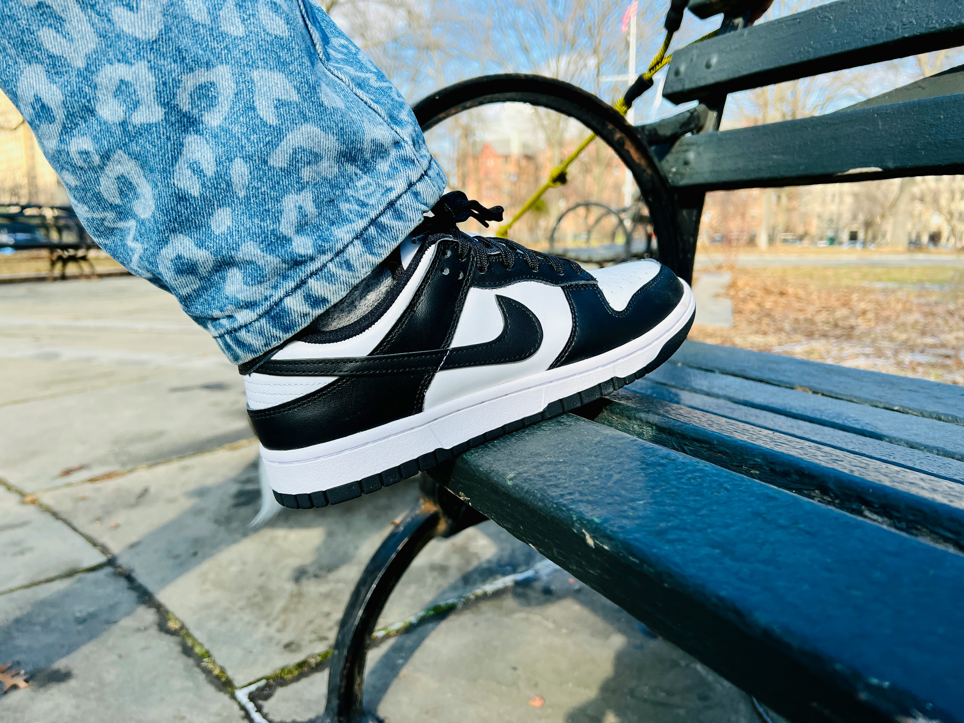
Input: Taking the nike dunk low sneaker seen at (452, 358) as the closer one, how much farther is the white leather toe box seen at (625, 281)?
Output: 2.8 inches
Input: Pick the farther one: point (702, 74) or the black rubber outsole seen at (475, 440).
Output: Point (702, 74)
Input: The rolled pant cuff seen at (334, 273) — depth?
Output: 16.1 inches
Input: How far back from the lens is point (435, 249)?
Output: 17.1 inches
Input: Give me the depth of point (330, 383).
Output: 16.3 inches
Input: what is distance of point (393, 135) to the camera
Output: 16.7 inches
